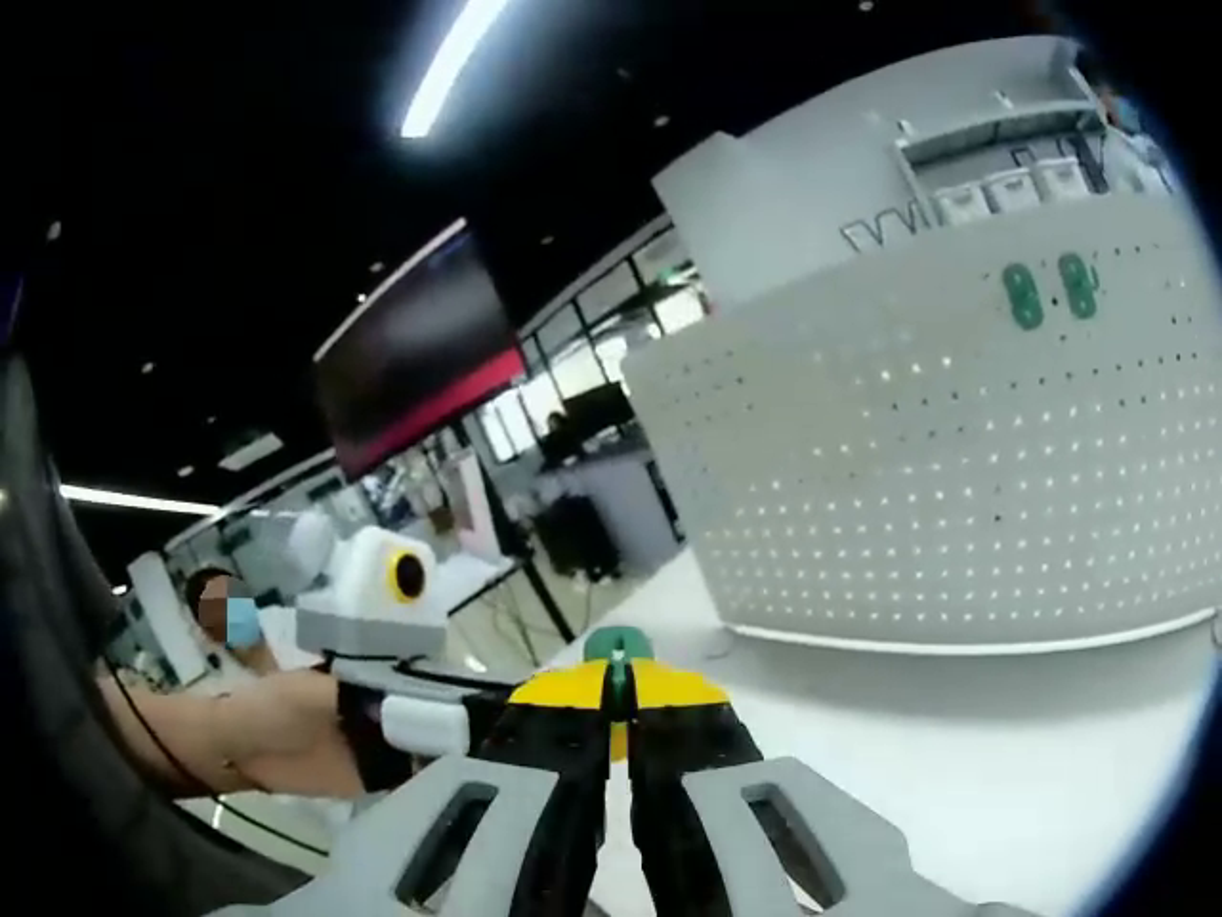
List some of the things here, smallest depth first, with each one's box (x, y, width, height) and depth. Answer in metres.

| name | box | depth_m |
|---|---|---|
| green round object | [582, 627, 71, 34] | 0.126 |
| large black screen | [315, 231, 208, 247] | 0.680 |
| black office chair | [533, 495, 88, 88] | 2.731 |
| black computer monitor | [563, 384, 71, 57] | 3.098 |

